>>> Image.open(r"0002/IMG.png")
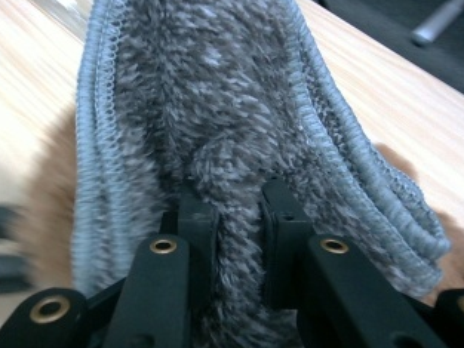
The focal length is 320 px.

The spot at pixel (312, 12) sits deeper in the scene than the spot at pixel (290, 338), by 27.6 cm.
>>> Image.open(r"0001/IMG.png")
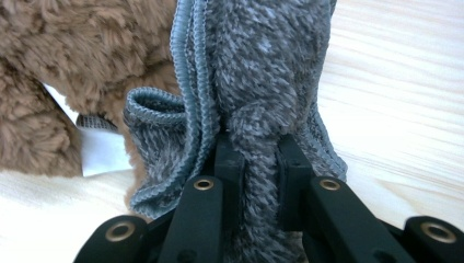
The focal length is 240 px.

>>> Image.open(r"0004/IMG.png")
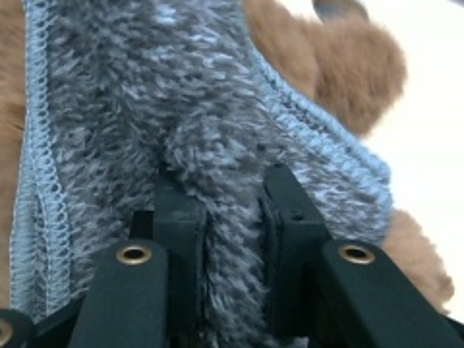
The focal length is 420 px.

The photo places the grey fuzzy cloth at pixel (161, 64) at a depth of 8.7 cm.
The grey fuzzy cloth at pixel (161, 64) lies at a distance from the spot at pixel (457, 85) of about 31.8 cm.
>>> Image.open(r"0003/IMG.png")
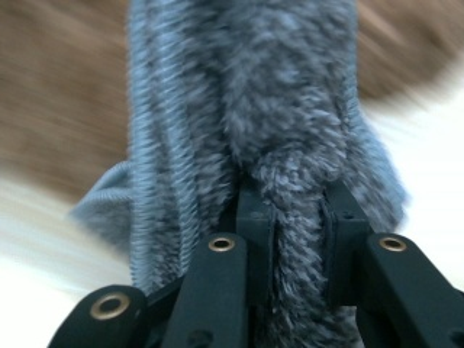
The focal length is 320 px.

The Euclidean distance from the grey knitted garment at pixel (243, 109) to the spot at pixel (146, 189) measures 3.6 cm.
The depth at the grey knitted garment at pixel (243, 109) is 8.3 cm.
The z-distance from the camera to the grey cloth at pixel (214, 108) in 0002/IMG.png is 9.4 cm.
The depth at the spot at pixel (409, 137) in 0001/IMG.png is 16.5 cm.
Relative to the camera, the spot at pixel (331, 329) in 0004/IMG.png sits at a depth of 7.3 cm.
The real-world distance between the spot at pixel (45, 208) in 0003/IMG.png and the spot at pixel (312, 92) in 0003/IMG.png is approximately 18.3 cm.
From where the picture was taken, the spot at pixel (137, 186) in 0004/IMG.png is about 9.5 cm away.
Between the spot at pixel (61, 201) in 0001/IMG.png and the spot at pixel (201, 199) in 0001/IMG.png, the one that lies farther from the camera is the spot at pixel (61, 201) in 0001/IMG.png.
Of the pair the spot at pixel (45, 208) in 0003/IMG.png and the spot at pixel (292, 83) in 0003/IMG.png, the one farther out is the spot at pixel (45, 208) in 0003/IMG.png.
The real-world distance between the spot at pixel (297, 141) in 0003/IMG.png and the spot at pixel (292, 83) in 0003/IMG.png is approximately 1.5 cm.
